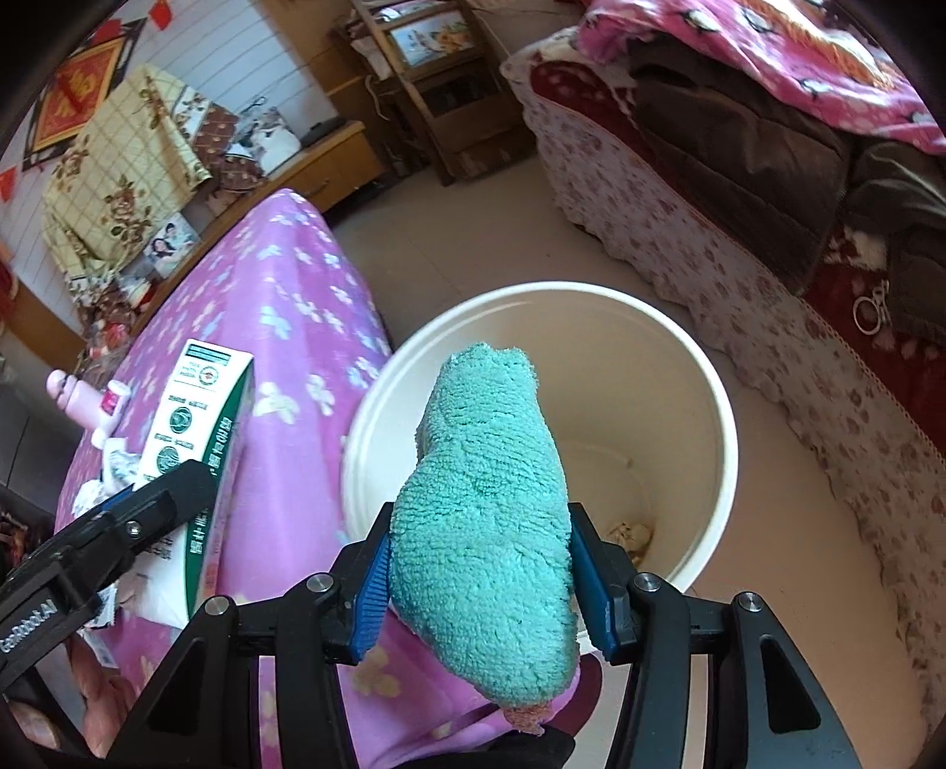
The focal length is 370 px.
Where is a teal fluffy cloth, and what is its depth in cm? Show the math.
Pixel: (485, 509)
Endpoints: (390, 545), (570, 533)
Size in pixels = √((570 − 390)² + (545 − 533)²) = 180 px
Actual size ≈ 4.9 cm
Distance from the camera = focal length × actual size / size in pixels = 370 × 4.9 / 180 = 10.1 cm
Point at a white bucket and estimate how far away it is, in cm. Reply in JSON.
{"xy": [725, 414], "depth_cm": 17.6}
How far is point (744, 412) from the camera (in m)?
0.49
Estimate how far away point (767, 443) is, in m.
0.46
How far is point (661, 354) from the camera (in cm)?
23.4
